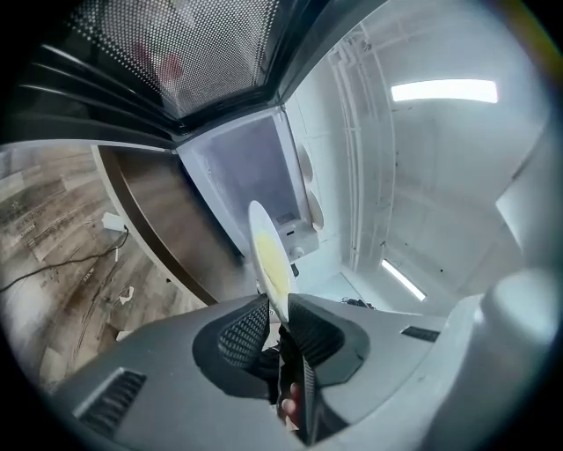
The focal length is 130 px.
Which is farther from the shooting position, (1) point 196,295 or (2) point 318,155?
(2) point 318,155

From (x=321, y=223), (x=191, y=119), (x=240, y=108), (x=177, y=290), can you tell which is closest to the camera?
(x=191, y=119)

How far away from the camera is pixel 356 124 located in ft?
5.449

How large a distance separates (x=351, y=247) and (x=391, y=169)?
2162 mm

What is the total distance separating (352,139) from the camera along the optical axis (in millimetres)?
1885

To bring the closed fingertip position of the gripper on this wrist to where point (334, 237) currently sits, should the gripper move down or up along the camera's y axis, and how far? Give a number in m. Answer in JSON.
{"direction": "down", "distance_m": 0.294}

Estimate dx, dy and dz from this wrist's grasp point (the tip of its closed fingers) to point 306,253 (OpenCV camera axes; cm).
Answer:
(7.4, 4.0, 31.0)

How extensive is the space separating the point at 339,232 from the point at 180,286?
3649 millimetres

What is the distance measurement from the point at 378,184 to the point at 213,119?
10.475ft

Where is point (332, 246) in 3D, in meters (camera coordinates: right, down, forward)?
(1.438, 0.606, 3.530)

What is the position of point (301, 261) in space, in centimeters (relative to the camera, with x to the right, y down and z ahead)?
(53.4, 97.8, 343.7)

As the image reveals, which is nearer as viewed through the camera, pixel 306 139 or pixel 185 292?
pixel 185 292

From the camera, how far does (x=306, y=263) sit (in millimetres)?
3543

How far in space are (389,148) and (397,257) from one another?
275.7 centimetres

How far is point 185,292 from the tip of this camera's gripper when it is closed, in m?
0.191

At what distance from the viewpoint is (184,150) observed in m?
0.205

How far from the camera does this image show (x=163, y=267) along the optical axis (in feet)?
0.482

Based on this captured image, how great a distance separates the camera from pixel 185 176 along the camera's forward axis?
0.810 feet

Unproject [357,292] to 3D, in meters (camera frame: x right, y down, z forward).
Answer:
(2.148, 1.929, 3.203)

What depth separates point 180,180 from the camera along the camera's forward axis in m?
0.224

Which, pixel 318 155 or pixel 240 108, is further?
pixel 318 155

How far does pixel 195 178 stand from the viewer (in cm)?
24.0

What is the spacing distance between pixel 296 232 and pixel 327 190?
2614mm

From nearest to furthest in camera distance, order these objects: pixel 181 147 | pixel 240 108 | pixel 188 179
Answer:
pixel 240 108, pixel 181 147, pixel 188 179

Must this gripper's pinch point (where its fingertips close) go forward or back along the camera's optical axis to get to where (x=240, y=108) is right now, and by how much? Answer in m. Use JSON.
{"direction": "forward", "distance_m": 0.062}

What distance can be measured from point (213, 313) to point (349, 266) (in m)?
4.566

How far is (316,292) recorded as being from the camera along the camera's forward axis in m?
3.640
